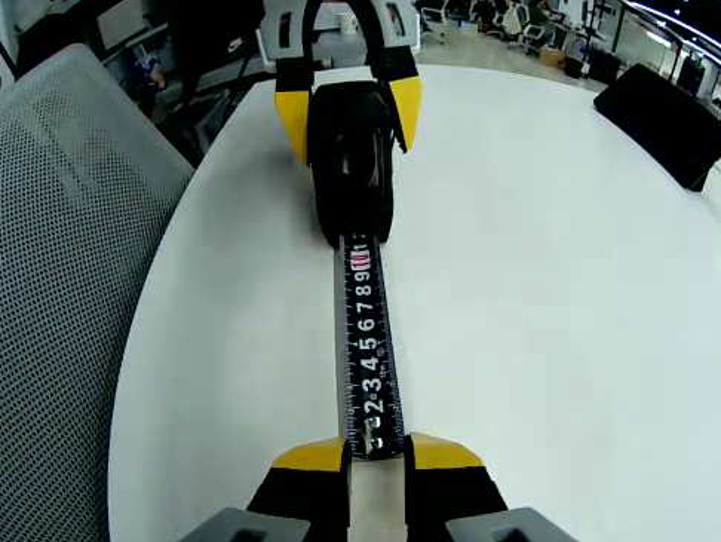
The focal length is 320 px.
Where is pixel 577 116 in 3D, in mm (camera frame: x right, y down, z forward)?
(310, -230, 337)

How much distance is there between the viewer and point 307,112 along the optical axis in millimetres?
162

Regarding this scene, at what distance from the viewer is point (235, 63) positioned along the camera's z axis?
782 millimetres

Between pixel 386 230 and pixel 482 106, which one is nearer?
pixel 386 230

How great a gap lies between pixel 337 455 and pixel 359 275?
0.318 ft

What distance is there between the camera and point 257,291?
0.585 feet

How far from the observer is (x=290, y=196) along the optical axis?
9.09 inches

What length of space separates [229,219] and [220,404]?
0.14 m

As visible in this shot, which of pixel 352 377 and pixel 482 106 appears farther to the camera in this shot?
pixel 482 106

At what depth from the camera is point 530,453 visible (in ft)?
0.37

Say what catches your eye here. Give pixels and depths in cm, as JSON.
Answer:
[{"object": "glossy black tape-measure case", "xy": [355, 149], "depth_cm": 15.3}]

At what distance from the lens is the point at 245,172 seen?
260 millimetres

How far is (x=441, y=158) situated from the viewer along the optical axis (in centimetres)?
25.2

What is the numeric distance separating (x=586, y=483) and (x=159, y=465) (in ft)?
0.71

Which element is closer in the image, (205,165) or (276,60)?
(276,60)

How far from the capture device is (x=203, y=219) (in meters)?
0.23

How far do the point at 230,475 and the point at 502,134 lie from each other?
14.02 inches

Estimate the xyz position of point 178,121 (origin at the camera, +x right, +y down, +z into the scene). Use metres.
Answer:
(-0.789, -0.664, 1.098)
